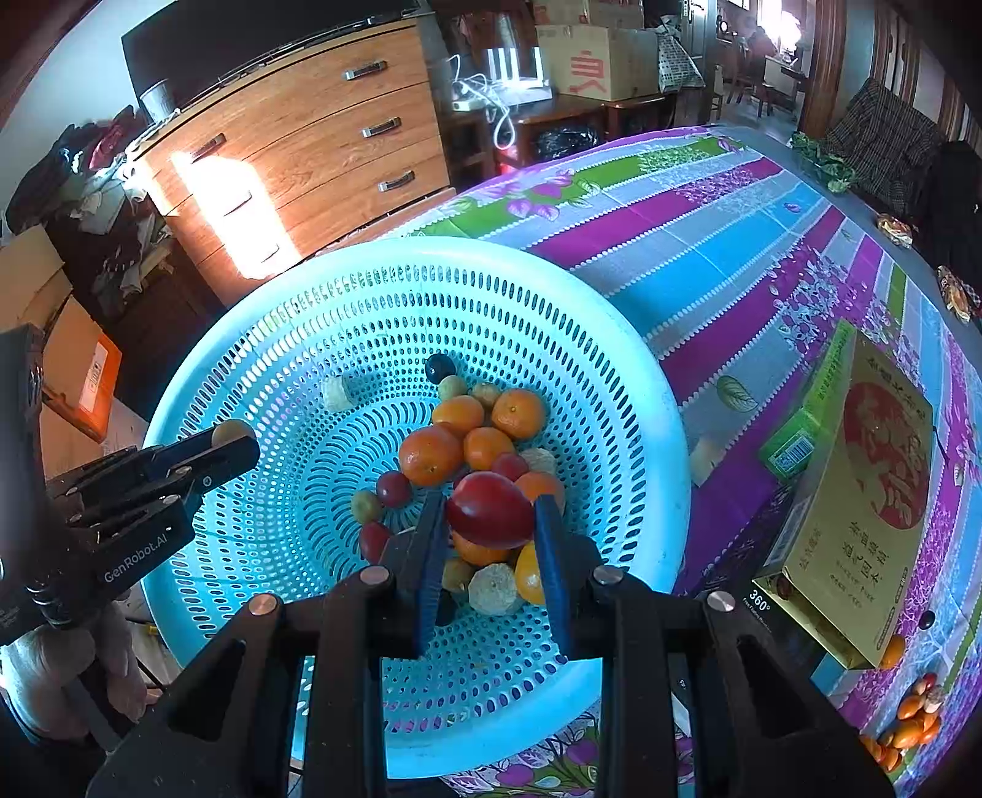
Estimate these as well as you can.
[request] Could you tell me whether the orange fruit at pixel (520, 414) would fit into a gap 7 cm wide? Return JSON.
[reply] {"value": true}
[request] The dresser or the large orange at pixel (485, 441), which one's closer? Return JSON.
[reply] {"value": "large orange"}
